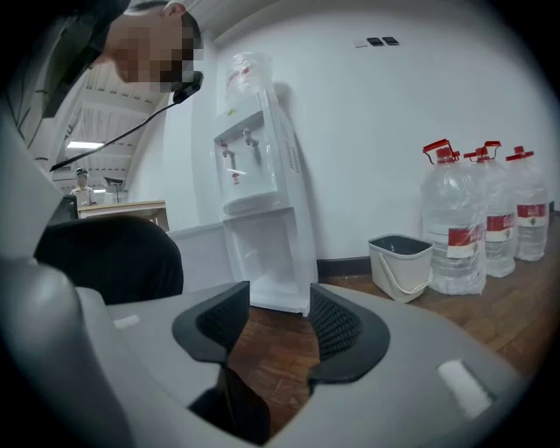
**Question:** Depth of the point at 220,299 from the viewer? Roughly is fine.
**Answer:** About 0.06 m

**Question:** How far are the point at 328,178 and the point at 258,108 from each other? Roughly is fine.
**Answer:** About 0.42 m

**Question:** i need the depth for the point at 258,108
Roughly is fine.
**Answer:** About 0.36 m

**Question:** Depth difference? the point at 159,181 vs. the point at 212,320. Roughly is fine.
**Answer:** About 1.17 m

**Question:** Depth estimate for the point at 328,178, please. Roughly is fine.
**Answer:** About 0.59 m

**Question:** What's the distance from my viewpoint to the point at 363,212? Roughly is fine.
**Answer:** About 0.55 m

